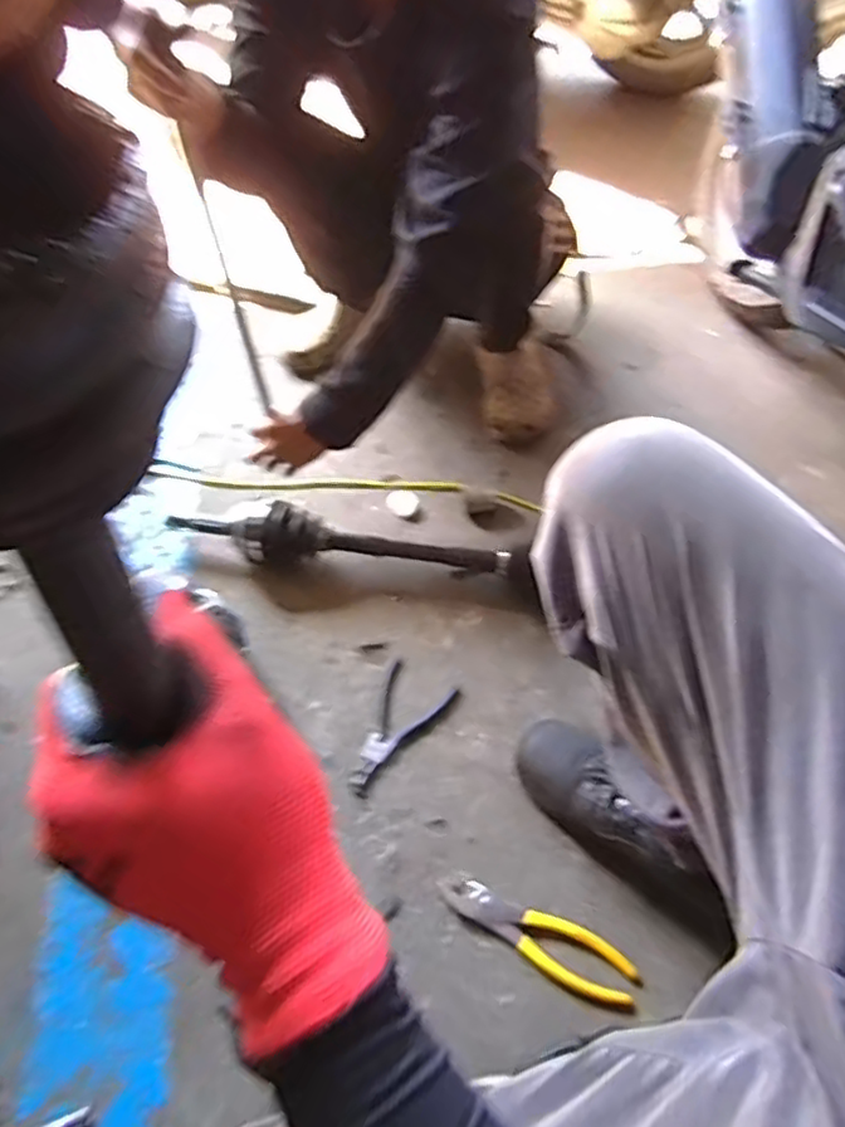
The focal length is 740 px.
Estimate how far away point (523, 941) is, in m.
0.721
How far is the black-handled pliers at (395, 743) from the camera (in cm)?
85.2
